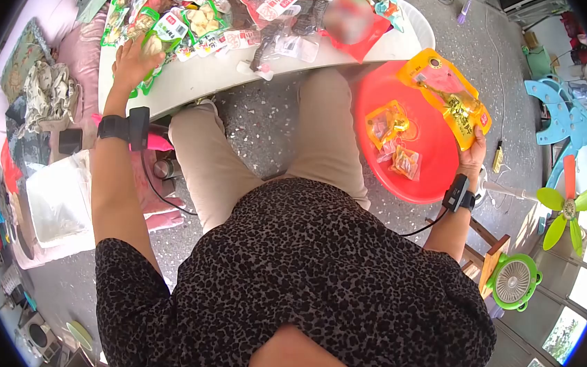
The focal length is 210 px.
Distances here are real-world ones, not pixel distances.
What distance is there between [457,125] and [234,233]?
0.46 meters

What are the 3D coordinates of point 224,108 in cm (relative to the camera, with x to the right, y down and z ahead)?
(-28.3, -30.6, 79.5)

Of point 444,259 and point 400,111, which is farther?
point 400,111

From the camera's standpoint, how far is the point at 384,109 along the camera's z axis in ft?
2.73

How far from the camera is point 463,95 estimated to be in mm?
320

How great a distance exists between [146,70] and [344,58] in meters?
0.37

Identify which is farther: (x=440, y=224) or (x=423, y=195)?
(x=423, y=195)

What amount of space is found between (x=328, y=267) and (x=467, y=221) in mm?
336

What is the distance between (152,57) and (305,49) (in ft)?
0.94

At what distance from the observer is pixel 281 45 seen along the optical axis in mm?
327

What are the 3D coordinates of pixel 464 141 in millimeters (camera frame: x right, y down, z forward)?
(365, -86, 336)

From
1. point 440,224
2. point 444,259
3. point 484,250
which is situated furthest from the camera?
point 484,250

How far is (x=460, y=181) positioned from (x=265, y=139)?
2.284 ft

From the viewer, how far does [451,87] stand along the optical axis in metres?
0.34

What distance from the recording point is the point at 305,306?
160 mm

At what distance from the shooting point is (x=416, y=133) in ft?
2.90

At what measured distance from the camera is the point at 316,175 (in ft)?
1.42

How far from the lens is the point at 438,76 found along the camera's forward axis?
0.36m

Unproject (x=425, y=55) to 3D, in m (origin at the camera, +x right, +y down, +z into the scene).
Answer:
(0.318, -0.305, 0.366)

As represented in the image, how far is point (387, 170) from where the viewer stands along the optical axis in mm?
855

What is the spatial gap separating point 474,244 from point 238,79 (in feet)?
5.54

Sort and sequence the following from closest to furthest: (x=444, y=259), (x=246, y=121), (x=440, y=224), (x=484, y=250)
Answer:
(x=444, y=259) → (x=440, y=224) → (x=246, y=121) → (x=484, y=250)

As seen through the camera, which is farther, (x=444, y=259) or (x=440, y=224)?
(x=440, y=224)
